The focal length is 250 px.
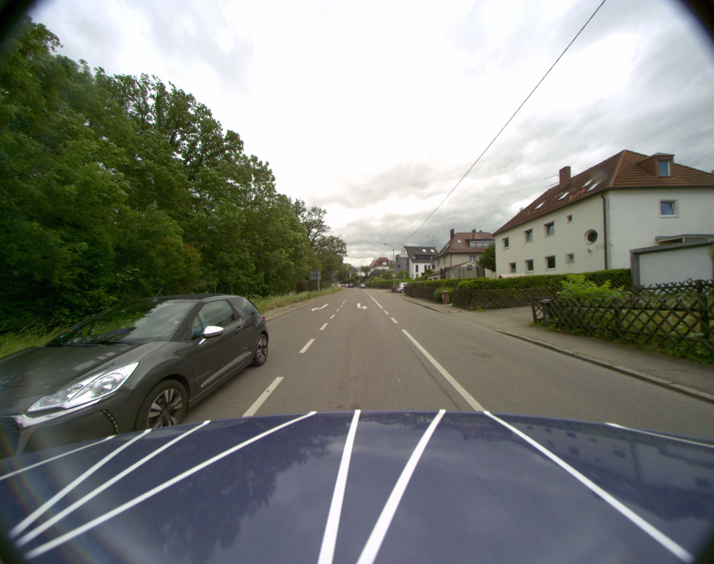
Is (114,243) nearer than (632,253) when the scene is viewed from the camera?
Yes

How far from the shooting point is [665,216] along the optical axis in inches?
654

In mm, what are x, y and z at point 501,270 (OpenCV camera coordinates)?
(16163, -1635, 28354)

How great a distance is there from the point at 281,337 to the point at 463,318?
8232 millimetres

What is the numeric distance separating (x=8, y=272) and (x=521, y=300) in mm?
19886

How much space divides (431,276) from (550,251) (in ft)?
61.7

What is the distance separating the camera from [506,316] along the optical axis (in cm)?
1127

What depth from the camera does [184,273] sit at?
523 inches

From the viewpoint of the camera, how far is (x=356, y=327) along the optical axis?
978 cm

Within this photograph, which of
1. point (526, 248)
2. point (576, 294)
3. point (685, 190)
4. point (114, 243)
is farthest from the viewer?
point (526, 248)

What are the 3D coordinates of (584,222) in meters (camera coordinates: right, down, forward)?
(16.06, -4.40, 17.83)

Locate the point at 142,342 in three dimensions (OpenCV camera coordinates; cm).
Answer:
(-315, 84, 365)

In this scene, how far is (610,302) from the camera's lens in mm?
6579

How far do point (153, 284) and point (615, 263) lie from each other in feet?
88.4

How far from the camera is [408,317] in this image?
39.7 feet

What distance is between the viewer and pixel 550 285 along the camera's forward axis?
13.4m

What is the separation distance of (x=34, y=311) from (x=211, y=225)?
39.9ft

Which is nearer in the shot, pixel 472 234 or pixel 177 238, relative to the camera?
pixel 177 238

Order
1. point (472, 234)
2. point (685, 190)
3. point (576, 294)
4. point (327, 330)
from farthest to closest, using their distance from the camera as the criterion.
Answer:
point (472, 234)
point (685, 190)
point (327, 330)
point (576, 294)

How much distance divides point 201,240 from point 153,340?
21.2 meters

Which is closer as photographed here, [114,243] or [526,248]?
[114,243]

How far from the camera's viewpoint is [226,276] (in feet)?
65.7

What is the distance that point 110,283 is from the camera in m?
10.7
